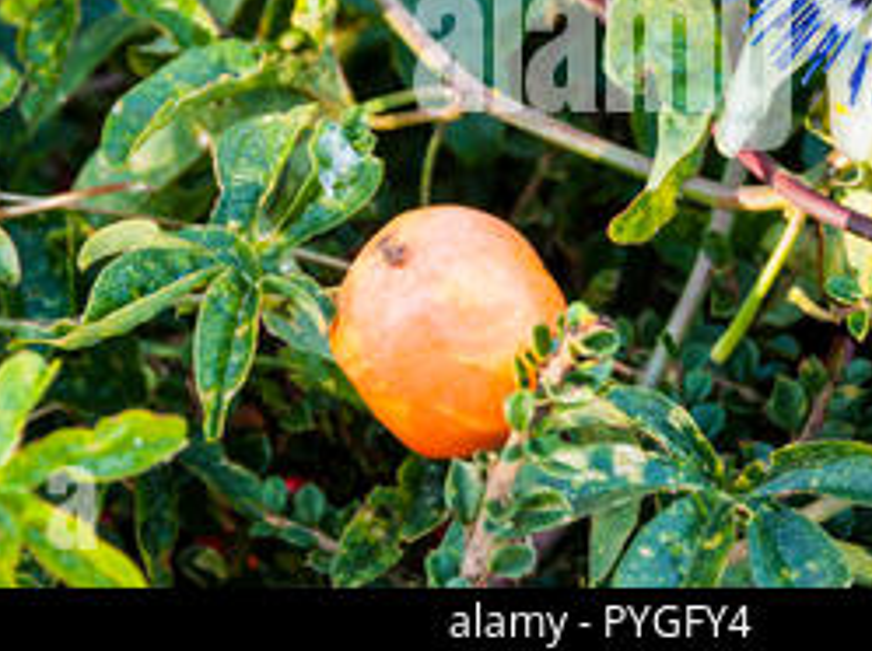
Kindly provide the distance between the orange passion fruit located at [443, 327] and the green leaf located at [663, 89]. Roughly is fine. 2 inches
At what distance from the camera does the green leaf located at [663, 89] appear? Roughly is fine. 19 inches
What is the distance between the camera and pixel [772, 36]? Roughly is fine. 19 inches
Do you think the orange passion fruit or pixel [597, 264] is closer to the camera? the orange passion fruit
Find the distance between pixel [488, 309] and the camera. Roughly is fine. 18 inches
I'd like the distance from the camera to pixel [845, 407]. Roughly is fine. 20 inches
